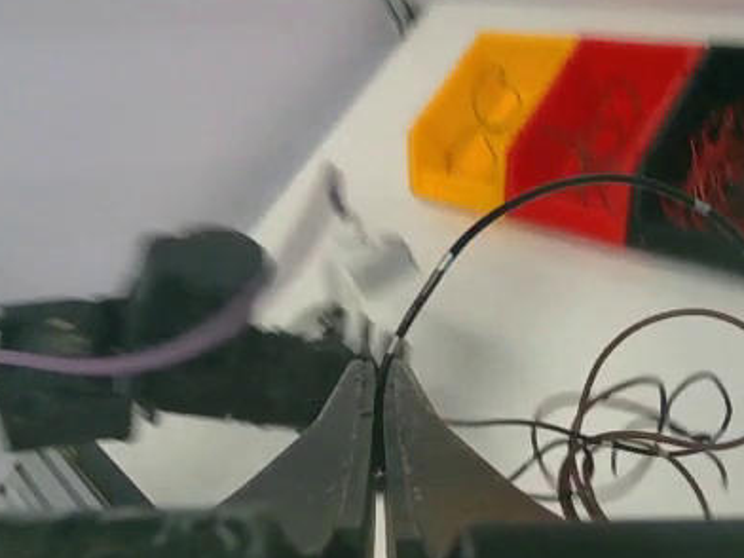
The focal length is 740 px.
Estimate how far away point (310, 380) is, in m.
0.450
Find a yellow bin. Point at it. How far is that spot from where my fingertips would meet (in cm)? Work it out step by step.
Where the fingertips would meet: pixel (378, 374), depth: about 14.9 cm
Yellow bin: pixel (462, 139), depth: about 77.0 cm
Forward = object depth - fingertip depth = 77.0 - 14.9 = 62.1 cm
Right of the fingertips: about 8.1 cm
Down from the fingertips: about -17.1 cm
Distance = sqrt(forward^2 + right^2 + down^2) = sqrt(62.1^2 + 8.1^2 + (-17.1)^2) = 64.9 cm
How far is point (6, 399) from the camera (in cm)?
38.4
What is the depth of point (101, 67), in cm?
79.3
